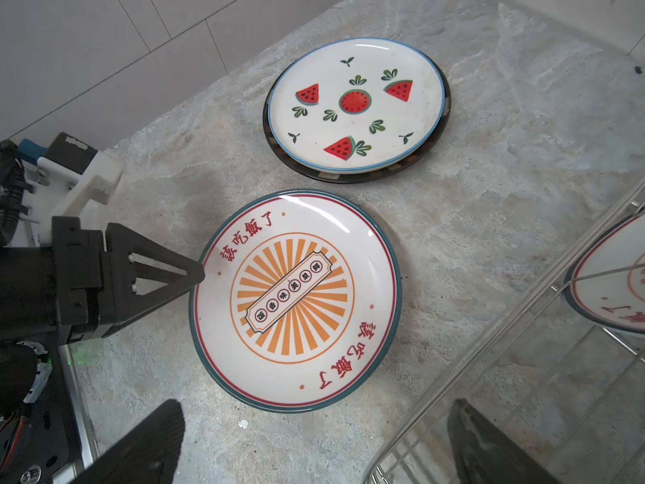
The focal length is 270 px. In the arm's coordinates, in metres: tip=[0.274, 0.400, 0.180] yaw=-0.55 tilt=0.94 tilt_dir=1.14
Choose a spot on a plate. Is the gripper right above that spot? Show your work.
Plate: at (296, 298)
Spot straight below the gripper: (333, 408)
Offset right in the picture ≈ -0.030 m
Offset up in the picture ≈ 0.089 m
Picture right, in the arm's axes = (cos(yaw), sin(yaw)) = (cos(-0.55), sin(-0.55)) = (0.853, -0.523)
Picture up, in the arm's axes = (-sin(yaw), cos(yaw)) = (0.523, 0.853)
Move = offset right × picture right + offset up × picture up = -0.030 × (0.853, -0.523) + 0.089 × (0.523, 0.853) = (0.021, 0.092) m
Target = tip + move = (0.274, 0.400) + (0.021, 0.092) = (0.295, 0.492) m
Distance to move = √(0.021² + 0.092²) = 0.094 m
Lined up (within 0.02 m)? 0.094 ≥ 0.02, so no
